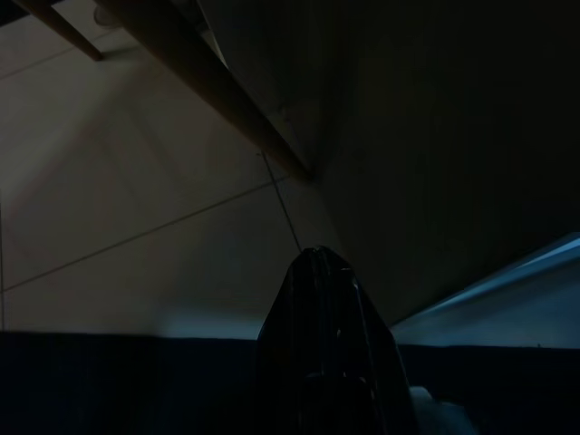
I want to know how far pixel x=9, y=58 is from pixel x=29, y=253. Use cm. Answer in a sentence.
Answer: They're about 55.0 cm apart.
For this image, determine the depth of pixel x=85, y=140. Use cm. Tell me briefly.
Answer: Roughly 82.2 cm from the viewpoint.
Pick the farther one: pixel x=468, y=311 or pixel x=29, y=253. Answer in a sentence.
Answer: I'd go with pixel x=29, y=253.
Guess how far pixel x=9, y=58 is from the lens. Use cm. Tell me briefly.
Answer: Approximately 93.2 cm.
Tell me how far into the scene pixel x=159, y=130 sits, measured from the camera. Use cm. Answer in a sentence.
Answer: That's 80.2 cm.
how far away is pixel x=243, y=123 from the camera in this shot
Use cm. Tell me briefly.
Answer: About 45.8 cm from the camera.
Quick one: depth of pixel x=164, y=234 in cm? Answer in a sentence.
Answer: It's about 71.6 cm away.
